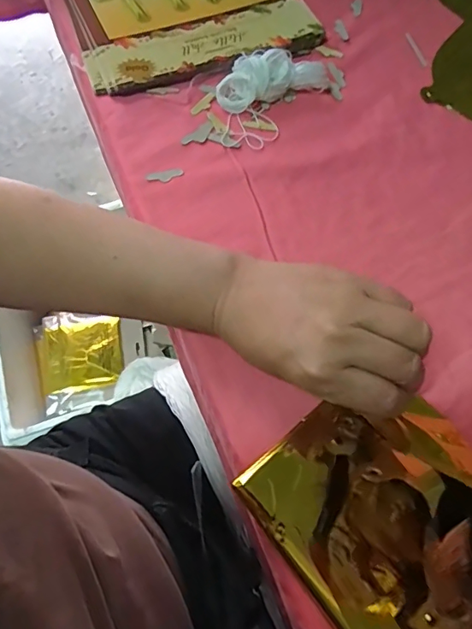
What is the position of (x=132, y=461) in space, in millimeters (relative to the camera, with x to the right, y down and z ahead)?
(-91, 128, 421)

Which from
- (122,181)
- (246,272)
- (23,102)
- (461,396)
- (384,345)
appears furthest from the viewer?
(23,102)

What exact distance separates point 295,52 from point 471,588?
403mm

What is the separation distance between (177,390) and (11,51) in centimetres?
140.9

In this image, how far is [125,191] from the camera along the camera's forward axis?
0.346m

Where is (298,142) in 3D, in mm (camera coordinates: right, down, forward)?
(49, -138, 376)

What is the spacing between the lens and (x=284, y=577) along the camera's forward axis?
10.55 inches

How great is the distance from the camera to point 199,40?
1.282 ft

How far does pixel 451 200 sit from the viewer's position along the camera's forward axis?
366 millimetres

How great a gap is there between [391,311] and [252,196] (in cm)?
15.2

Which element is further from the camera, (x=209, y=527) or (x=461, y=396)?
(x=209, y=527)

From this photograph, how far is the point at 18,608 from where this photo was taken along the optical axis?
18.0 centimetres

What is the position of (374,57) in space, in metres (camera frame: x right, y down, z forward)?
(0.123, -0.229, 0.419)

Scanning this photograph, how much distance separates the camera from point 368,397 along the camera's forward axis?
0.244m

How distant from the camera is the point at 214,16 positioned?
0.402 meters

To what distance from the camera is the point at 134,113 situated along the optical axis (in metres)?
0.368

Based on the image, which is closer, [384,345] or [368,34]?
[384,345]

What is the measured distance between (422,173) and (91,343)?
28.03 inches

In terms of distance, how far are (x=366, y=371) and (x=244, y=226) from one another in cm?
14.6

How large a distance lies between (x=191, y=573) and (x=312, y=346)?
217 mm

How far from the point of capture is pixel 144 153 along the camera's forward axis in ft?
1.162

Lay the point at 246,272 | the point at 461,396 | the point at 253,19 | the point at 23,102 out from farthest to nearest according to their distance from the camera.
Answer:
the point at 23,102 > the point at 253,19 > the point at 461,396 > the point at 246,272

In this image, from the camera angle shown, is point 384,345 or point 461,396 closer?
point 384,345
